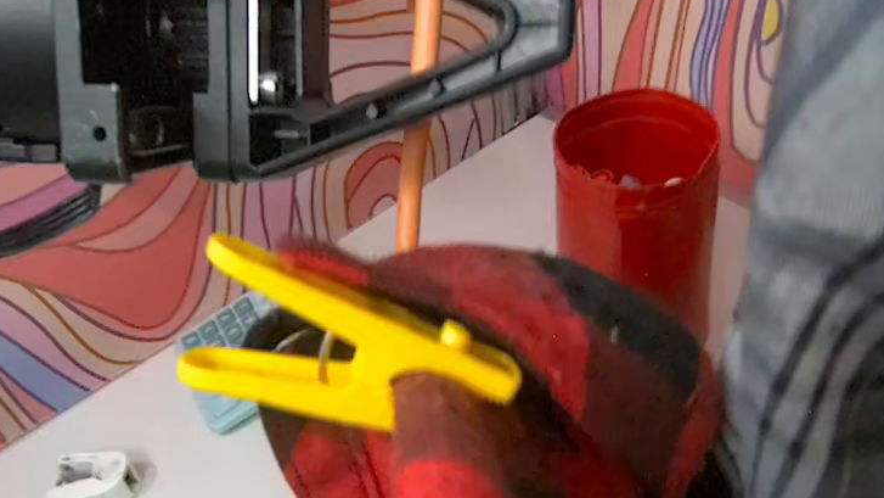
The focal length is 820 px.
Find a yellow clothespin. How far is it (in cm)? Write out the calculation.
Pixel: (341, 391)
Opposite edges: (338, 422), (368, 296)
Size in pixels = sqrt((368 - 338)^2 + (422 - 296)^2) = 130 px
Real size: about 2.1 cm
Depth = focal length * real size / size in pixels = 820 * 2.1 / 130 = 13.2 cm
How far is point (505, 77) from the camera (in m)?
0.190
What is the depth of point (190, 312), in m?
0.788
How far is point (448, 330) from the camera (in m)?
0.142
